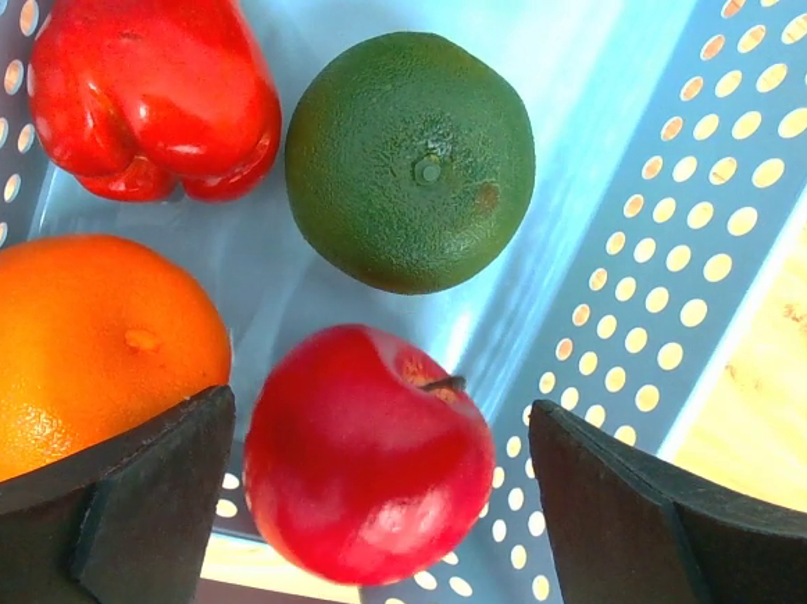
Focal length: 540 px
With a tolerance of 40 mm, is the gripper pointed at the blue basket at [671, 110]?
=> No.
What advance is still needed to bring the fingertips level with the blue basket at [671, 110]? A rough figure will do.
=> 11 cm.
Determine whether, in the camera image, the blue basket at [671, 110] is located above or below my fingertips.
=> Above.
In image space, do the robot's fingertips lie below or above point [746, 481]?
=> Above.
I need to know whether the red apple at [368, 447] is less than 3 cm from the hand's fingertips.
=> Yes.
